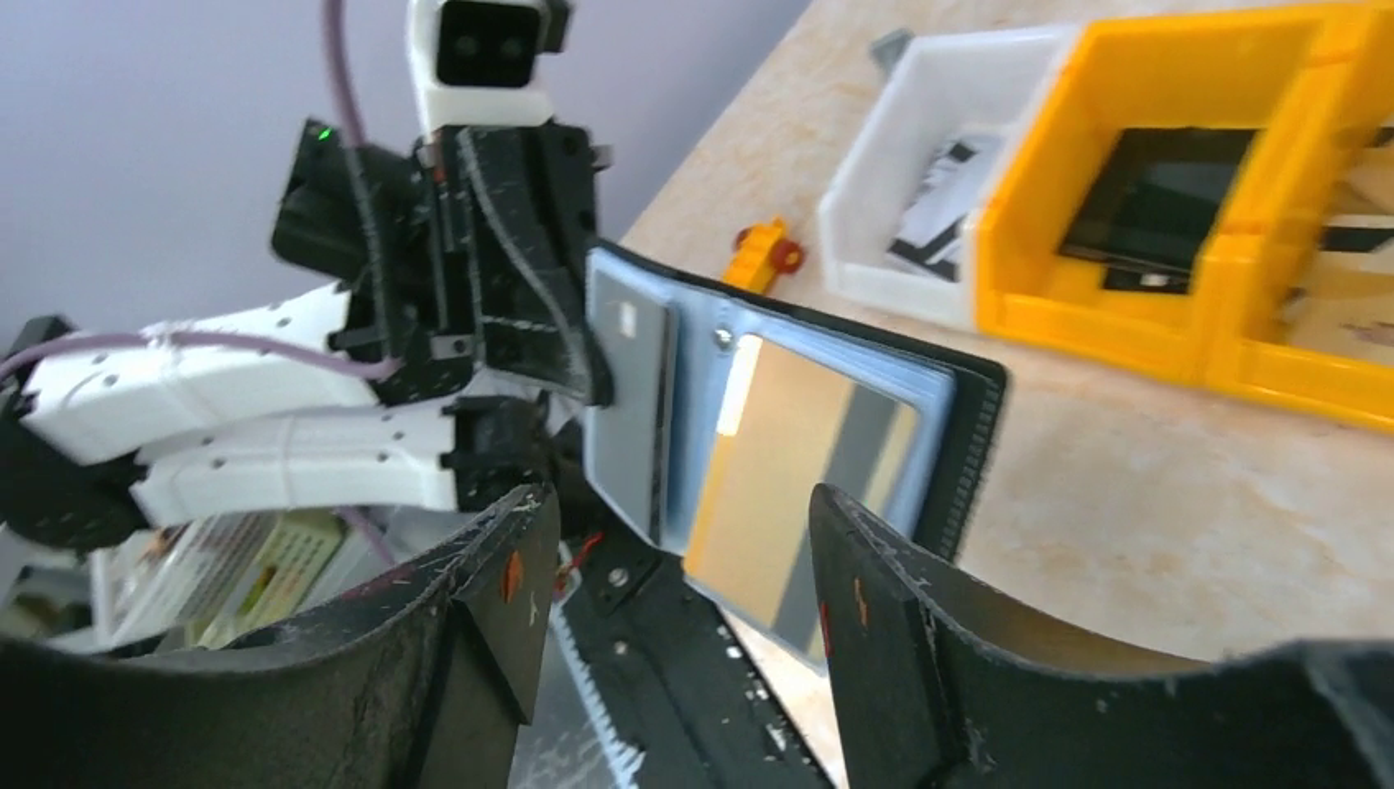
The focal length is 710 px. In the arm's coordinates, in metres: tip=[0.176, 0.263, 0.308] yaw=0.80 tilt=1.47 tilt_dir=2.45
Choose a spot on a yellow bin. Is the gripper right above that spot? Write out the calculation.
Yellow bin: at (1237, 69)
Where the gripper would land: (1052, 702)
Gap right in the image ≈ 0.180 m
Gap up in the image ≈ 0.278 m
Image right, in the arm's axes = (cos(yaw), sin(yaw)) = (cos(0.80), sin(0.80)) = (0.697, 0.717)
Image up, in the arm's axes = (-sin(yaw), cos(yaw)) = (-0.717, 0.697)
Move = gap right × image right + gap up × image up = 0.180 × (0.697, 0.717) + 0.278 × (-0.717, 0.697) = (-0.074, 0.323) m
Goal = tip + move = (0.176, 0.263) + (-0.074, 0.323) = (0.102, 0.586) m
Length of the move = √((-0.074)² + 0.323²) = 0.331 m
Lined up (within 0.02 m)? 0.331 ≥ 0.02, so no
